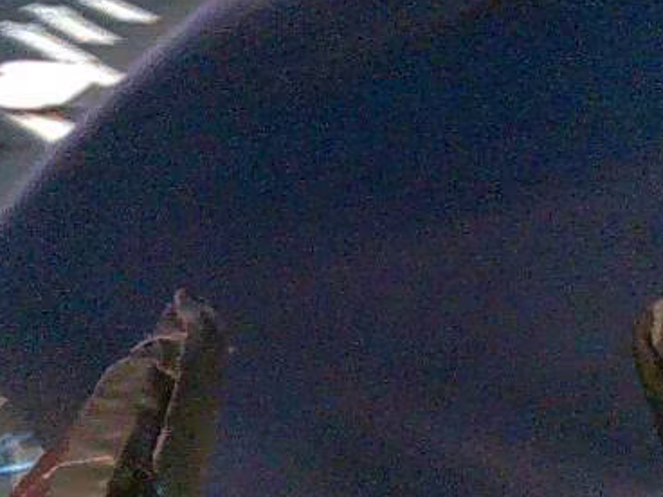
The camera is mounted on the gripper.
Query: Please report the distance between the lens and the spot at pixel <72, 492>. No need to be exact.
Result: It's about 71 millimeters away.
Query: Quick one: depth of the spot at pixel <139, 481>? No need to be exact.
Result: Looks like 75 millimeters.
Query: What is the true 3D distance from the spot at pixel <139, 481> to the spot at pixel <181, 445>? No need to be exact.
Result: Around 11 millimeters, point to point.
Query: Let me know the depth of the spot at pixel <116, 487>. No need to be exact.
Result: Approximately 72 millimeters.
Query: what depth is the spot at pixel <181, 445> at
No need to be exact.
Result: Somewhere near 85 millimeters.
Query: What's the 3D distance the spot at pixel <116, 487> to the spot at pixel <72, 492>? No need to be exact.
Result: Around 4 millimeters, point to point.
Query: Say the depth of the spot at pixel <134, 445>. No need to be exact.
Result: Close to 75 millimeters.
